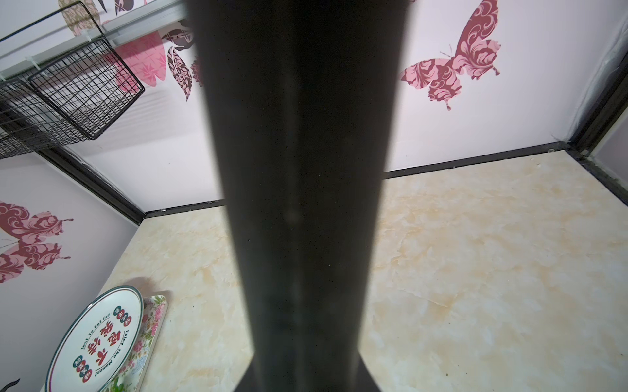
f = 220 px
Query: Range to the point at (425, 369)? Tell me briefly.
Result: About 31.1 cm.
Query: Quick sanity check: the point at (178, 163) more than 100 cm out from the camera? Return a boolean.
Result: false
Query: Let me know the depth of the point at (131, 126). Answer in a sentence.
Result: The depth is 53.1 cm.
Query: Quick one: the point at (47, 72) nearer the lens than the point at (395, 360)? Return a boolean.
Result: false
